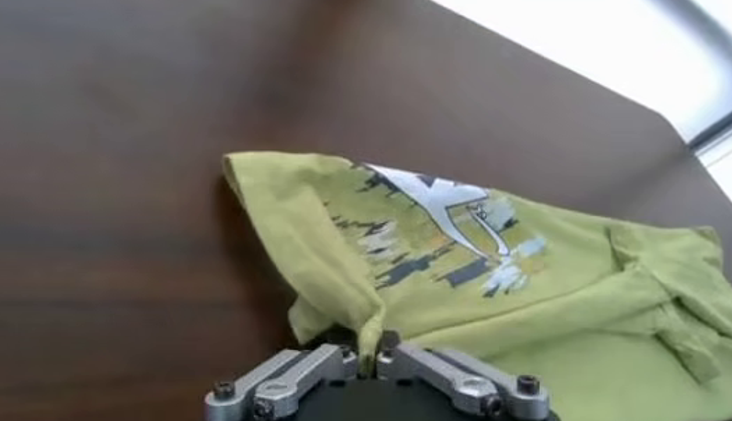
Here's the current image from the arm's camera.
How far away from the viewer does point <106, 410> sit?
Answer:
Around 0.171 m.
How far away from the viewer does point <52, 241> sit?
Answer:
Around 0.194 m.
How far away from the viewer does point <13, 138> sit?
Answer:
Around 0.208 m.
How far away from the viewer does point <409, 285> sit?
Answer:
Around 0.279 m.
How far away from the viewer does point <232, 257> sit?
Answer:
Around 0.236 m.
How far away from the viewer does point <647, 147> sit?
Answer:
Around 0.689 m.
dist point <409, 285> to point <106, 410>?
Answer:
Around 0.170 m.
